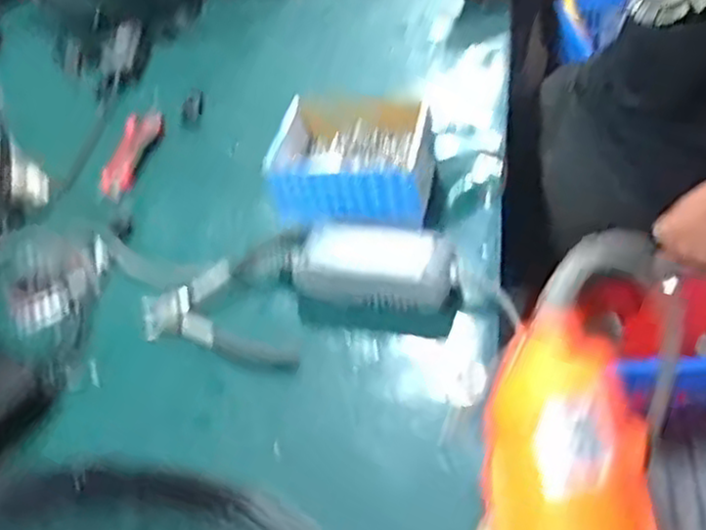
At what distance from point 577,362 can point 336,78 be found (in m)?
1.281

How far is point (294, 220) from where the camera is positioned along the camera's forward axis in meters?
0.653

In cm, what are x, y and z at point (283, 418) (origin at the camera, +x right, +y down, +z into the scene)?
(-4.8, 10.4, 51.1)

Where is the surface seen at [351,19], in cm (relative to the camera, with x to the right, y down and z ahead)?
(-0.3, -44.0, 134.0)

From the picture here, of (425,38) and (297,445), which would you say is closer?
(297,445)

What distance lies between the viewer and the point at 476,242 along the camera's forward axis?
2.036 feet

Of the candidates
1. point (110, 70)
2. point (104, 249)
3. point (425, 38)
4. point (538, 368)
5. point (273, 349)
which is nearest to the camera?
point (538, 368)

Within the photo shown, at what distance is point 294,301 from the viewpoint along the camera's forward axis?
591 mm

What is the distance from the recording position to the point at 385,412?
19.90 inches

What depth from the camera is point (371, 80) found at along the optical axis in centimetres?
145.0

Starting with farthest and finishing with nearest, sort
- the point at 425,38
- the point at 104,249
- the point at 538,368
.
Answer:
the point at 425,38
the point at 104,249
the point at 538,368

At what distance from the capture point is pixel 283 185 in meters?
0.641

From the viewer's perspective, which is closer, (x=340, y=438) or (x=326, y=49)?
(x=340, y=438)

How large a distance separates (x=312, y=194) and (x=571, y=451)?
0.432 meters

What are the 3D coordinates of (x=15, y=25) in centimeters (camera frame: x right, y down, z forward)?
(-53.1, -37.6, 117.6)

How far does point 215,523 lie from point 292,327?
0.572 ft

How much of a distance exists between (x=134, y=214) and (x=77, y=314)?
127 mm

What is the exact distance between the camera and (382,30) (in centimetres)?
134.8

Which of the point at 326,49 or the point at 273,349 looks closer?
the point at 273,349

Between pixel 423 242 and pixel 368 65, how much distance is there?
92.9 cm

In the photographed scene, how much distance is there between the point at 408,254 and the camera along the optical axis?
1.867ft

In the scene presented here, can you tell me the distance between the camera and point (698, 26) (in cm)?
74.6

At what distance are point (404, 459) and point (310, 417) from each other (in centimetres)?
7.1
